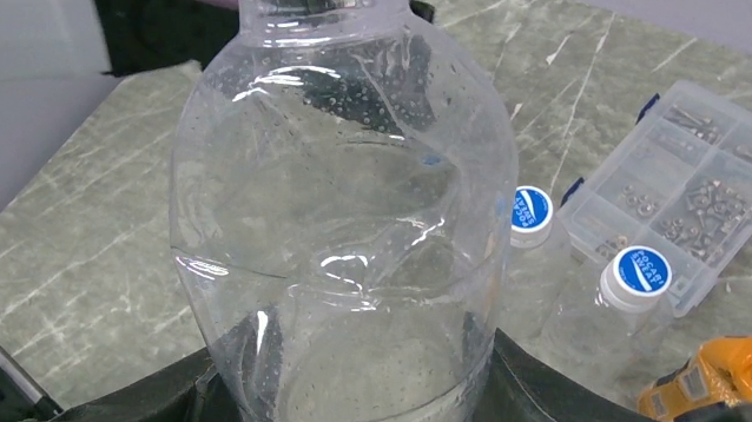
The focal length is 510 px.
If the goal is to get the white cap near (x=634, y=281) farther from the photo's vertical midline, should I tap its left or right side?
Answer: left
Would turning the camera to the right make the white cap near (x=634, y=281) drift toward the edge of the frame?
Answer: no
